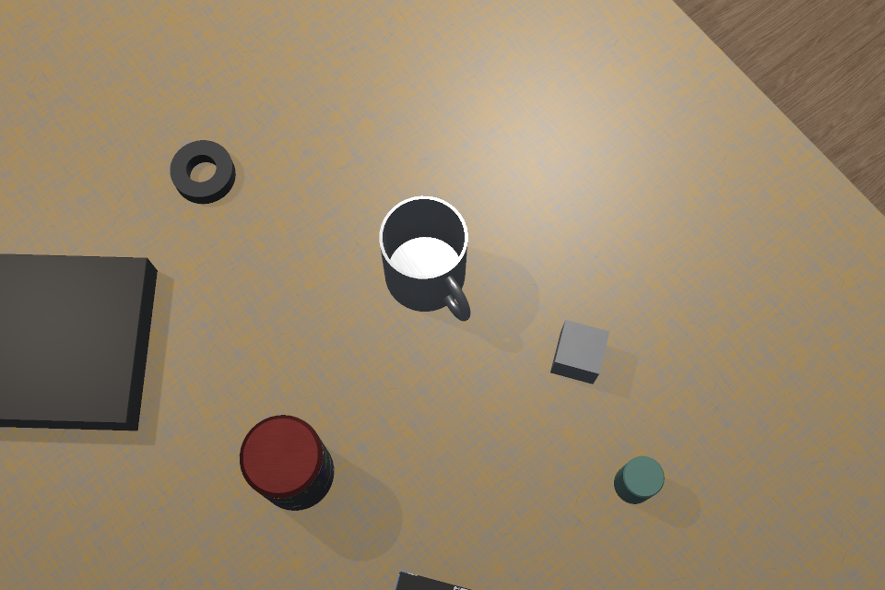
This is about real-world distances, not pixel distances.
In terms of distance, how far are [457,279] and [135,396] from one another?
33.8 centimetres

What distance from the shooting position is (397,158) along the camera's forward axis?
1.11m

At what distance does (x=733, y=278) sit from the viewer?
1.06 meters

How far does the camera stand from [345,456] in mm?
1005

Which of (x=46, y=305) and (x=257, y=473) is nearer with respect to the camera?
(x=257, y=473)

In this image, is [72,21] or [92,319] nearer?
[92,319]

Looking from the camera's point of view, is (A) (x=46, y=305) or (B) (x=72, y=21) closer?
(A) (x=46, y=305)

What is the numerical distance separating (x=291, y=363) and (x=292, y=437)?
5.78 inches

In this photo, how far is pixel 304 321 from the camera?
104.8cm

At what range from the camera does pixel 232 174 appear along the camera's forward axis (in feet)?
3.56

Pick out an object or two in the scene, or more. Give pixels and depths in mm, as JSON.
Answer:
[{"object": "cube", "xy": [580, 352], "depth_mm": 992}, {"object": "cylinder", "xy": [639, 479], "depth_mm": 944}]

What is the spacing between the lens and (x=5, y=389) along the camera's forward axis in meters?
0.98

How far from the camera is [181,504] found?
99.0 cm

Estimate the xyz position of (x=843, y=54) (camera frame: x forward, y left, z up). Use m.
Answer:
(2.112, -0.837, 0.501)

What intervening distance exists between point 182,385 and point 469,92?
0.45m

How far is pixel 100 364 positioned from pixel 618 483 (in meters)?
0.52

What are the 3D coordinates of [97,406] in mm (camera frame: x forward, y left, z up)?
(979, 334, -107)

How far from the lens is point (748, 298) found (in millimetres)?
1057
